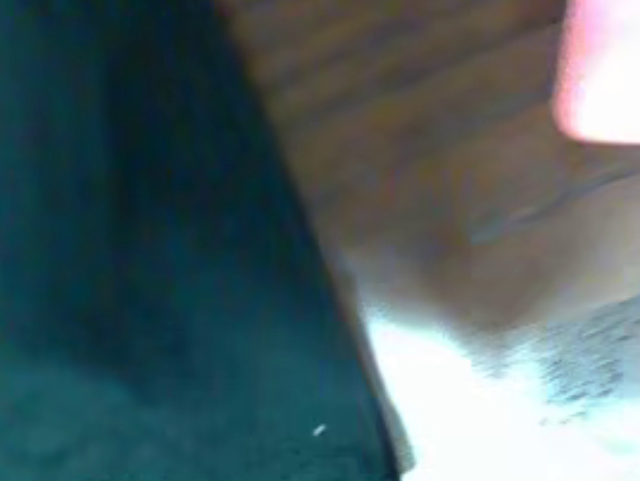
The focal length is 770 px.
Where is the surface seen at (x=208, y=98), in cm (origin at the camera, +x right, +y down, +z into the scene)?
(-1.5, -1.9, 10.5)

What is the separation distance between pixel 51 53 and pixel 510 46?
0.061 meters

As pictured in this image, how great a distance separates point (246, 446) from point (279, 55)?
0.195ft

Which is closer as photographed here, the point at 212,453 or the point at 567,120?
the point at 567,120

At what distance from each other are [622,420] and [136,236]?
7.7 cm

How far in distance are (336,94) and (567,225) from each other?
3.6 centimetres

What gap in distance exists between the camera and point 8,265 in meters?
0.115

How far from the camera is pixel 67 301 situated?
11.6cm

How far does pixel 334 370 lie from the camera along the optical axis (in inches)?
4.54

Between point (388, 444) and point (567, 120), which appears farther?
point (388, 444)

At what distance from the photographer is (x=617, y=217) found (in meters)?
0.105

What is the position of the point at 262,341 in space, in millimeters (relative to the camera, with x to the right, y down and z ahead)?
(-9, 15, 115)

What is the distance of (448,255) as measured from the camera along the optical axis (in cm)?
10.9

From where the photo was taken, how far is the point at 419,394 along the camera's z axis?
0.115 metres

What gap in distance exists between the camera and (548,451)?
0.116m

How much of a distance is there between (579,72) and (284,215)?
0.141 feet

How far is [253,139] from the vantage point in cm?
10.6

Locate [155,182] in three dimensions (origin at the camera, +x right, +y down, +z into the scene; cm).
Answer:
(-2.3, -0.8, 10.9)

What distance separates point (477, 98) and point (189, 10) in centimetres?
3.9

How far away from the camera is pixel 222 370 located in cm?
11.7
